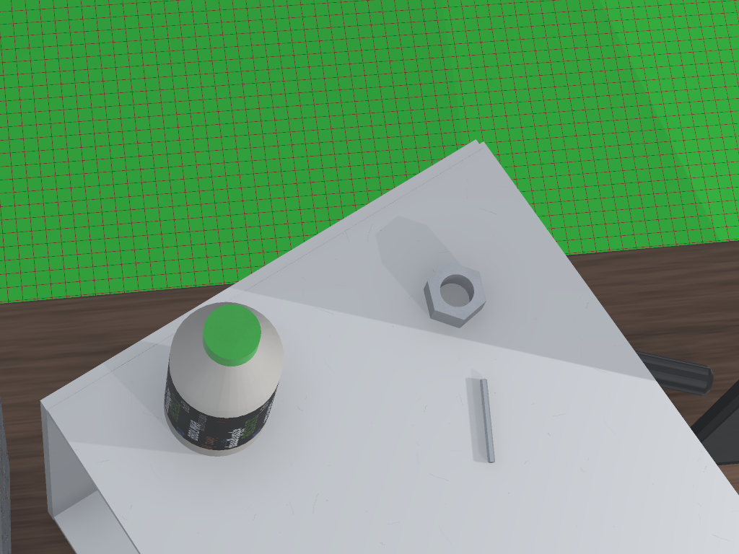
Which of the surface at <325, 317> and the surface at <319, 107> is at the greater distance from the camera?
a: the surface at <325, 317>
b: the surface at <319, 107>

b

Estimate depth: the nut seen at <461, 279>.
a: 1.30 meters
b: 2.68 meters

a

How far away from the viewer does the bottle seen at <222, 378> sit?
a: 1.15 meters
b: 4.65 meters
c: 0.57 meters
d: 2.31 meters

a

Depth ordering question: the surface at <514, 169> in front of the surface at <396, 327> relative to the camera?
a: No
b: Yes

a

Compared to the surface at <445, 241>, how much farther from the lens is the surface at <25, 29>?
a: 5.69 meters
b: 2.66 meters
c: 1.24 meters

c

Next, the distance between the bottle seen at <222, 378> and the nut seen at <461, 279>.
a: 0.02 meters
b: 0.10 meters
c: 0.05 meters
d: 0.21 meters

d

